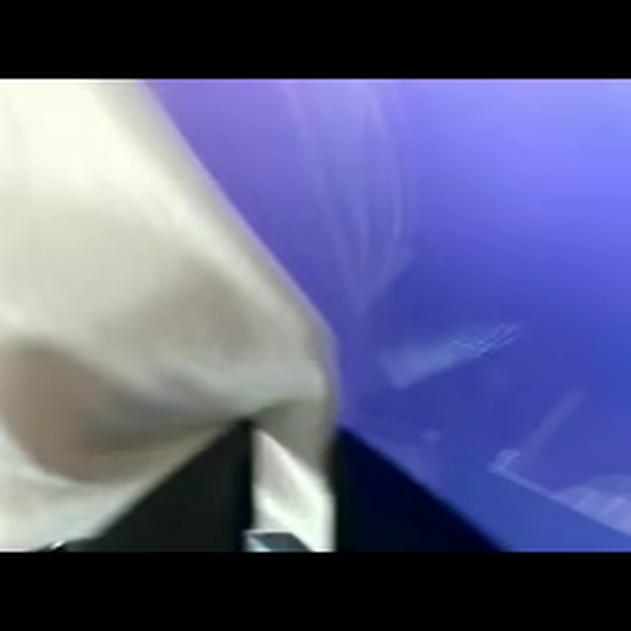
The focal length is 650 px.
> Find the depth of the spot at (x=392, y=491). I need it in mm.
121 mm
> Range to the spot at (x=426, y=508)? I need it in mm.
114 mm
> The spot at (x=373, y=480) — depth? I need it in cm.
12.6 cm
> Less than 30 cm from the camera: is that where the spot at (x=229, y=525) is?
yes
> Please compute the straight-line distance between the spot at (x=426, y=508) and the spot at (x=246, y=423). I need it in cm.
5.4 cm
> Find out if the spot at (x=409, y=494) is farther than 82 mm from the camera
yes
